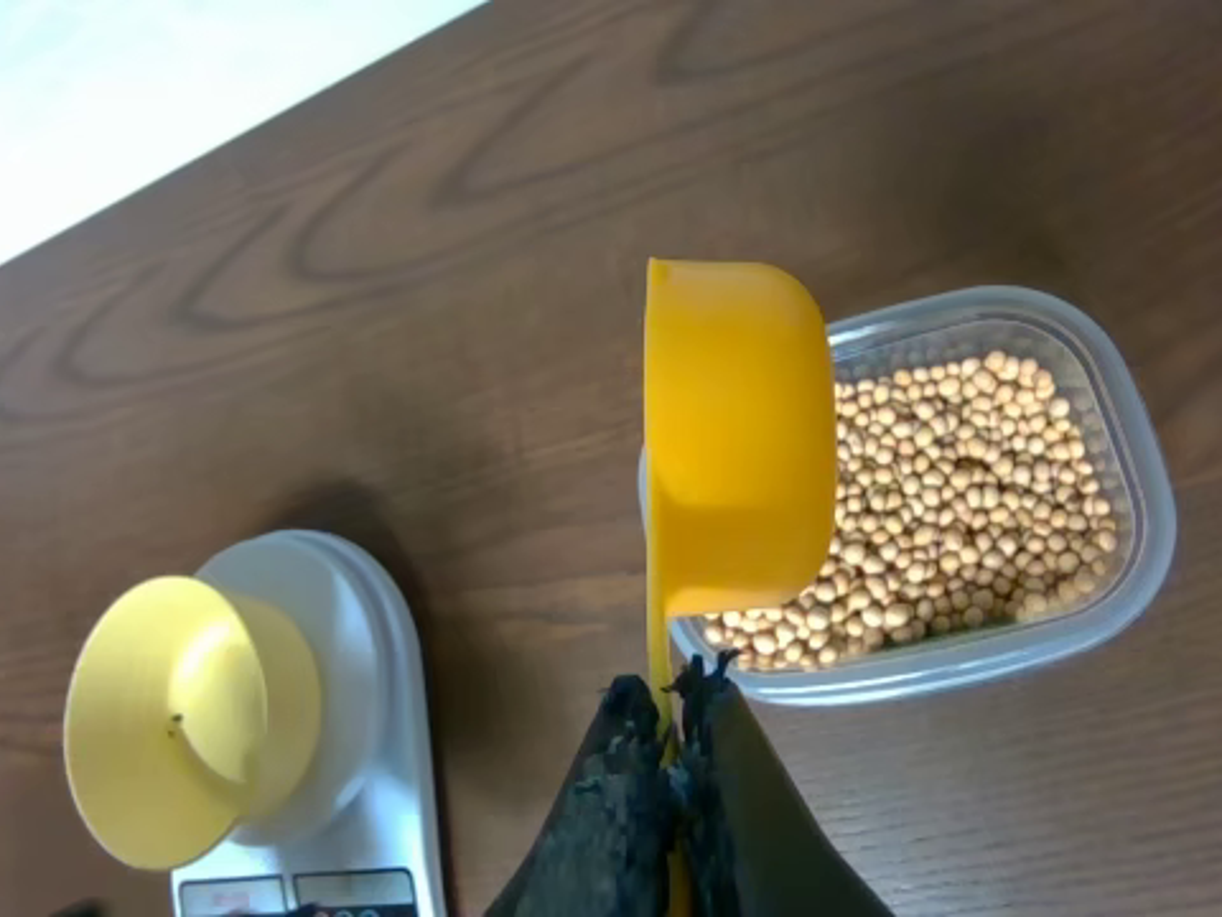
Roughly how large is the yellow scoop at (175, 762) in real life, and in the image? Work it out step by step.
Real span ≈ 11.9 cm
Edges: (140, 866), (233, 596)
Span in pixels = √((233 - 140)² + (866 - 596)²) = 286 px
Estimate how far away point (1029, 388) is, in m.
0.28
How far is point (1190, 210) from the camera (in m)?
0.31
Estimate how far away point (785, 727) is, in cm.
33.1
